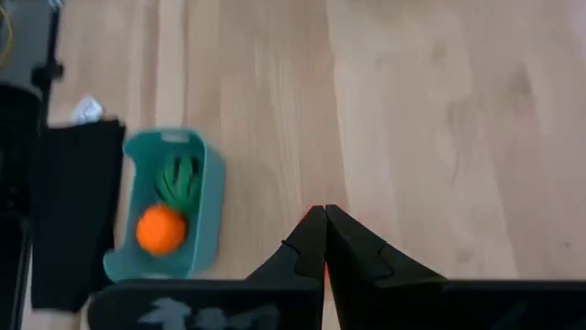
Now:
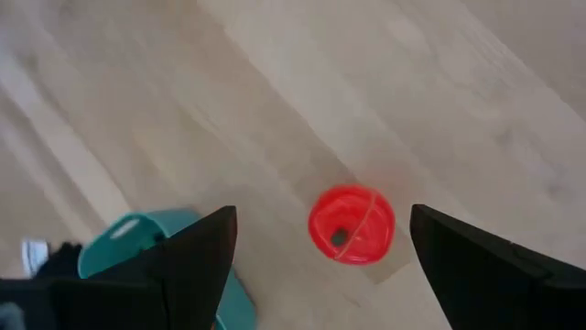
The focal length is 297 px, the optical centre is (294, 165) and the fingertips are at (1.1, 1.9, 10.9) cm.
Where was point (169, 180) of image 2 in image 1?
[223, 125]
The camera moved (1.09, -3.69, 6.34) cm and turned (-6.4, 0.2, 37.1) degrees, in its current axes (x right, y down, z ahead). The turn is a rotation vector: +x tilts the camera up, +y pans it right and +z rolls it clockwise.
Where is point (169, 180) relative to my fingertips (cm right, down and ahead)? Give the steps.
Match in image 1: (223, 125)
Lens distortion: small
Corrected for the turn = (223, 125) rotated by (6.4, -0.2, -37.1) degrees = (201, 145)
Disparity in y = 145 - 180 = -35 px
Pixels from centre = 145 - 165 = -20 px
Depth = (focal length * move down - pixels from centre * move ahead) / disparity = (297 * (-3.69) - (-20) * 6.34) / (-35) = (-1095.93 - (-126.8)) / (-35) = -969.13 / (-35) = 27.7 cm
Right of the camera = (x - centre x) * depth / focal length = (169 - 294) * 27.7 / 297 = -11.7 cm
Down from the camera = (y - centre y) * depth / focal length = (180 - 165) * 27.7 / 297 = 1.4 cm
From the fingertips = (right, down, depth) - fingertips = (-11.7, 1.4, 27.7) - (1.1, 1.9, 10.9) = (-12.8, -0.5, 16.8) cm
If I closed now, would that point be between the fingertips? no
